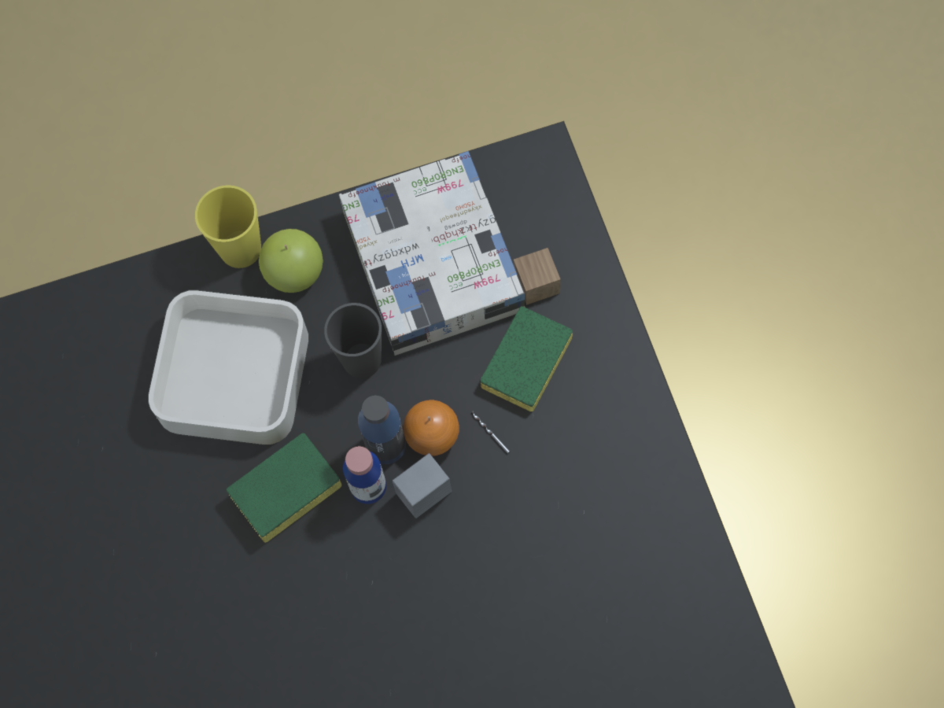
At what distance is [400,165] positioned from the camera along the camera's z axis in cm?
291.1

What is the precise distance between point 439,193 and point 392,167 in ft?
2.737

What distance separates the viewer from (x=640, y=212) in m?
2.862

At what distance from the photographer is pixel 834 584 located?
8.619ft

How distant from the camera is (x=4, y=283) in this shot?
286.4 centimetres

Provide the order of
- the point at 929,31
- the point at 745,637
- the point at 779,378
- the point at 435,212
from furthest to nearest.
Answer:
1. the point at 929,31
2. the point at 779,378
3. the point at 435,212
4. the point at 745,637

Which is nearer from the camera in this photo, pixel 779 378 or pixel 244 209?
pixel 244 209

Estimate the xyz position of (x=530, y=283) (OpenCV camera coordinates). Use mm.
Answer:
(71, -86, 2059)

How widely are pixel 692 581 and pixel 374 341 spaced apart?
0.477 meters

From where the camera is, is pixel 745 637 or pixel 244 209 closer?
pixel 745 637

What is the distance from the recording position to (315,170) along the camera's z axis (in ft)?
9.563

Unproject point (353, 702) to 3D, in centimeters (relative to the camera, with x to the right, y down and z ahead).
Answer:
(-13.5, 39.9, 193.5)

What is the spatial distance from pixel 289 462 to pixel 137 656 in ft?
0.931

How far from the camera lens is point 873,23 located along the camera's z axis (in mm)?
2970

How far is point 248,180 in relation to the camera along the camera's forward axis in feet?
9.558

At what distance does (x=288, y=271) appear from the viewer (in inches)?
80.93

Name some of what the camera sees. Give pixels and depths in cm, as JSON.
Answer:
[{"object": "cube", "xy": [537, 275], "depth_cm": 206.2}, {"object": "sponge", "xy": [284, 487], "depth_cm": 199.5}]

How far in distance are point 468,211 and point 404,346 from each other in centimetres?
18.5
